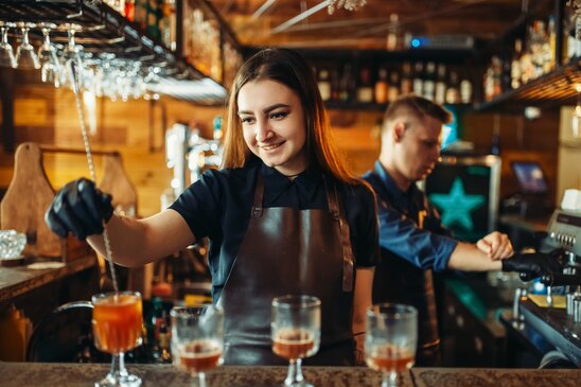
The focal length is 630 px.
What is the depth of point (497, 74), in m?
5.01
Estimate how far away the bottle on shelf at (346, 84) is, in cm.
552.7
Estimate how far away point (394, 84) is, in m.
5.57
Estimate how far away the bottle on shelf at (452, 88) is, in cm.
544.9
